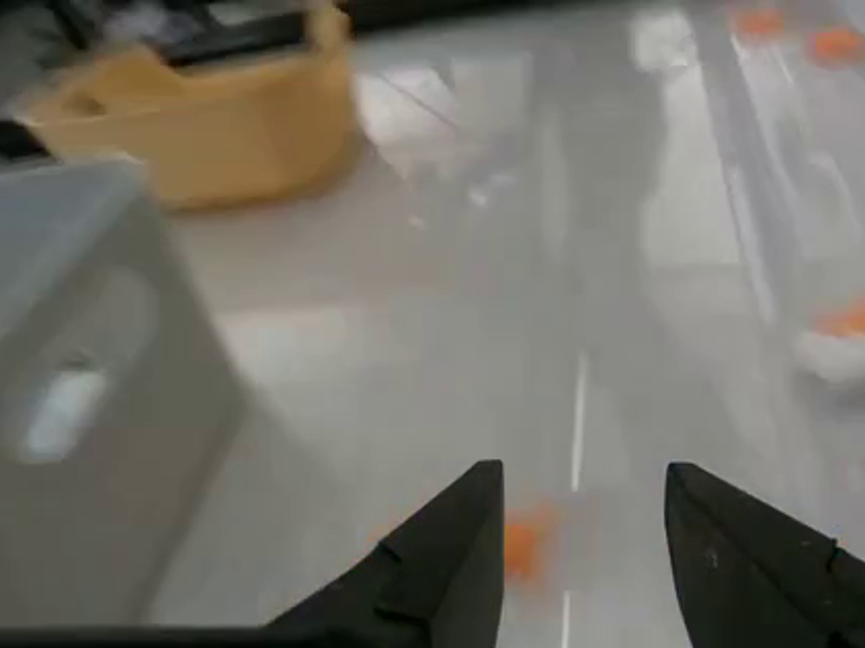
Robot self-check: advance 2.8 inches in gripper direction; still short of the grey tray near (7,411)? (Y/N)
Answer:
N
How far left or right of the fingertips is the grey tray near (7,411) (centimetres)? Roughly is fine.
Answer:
Seen from the wrist camera, the grey tray near (7,411) is offset from the fingertips by 12 centimetres left.
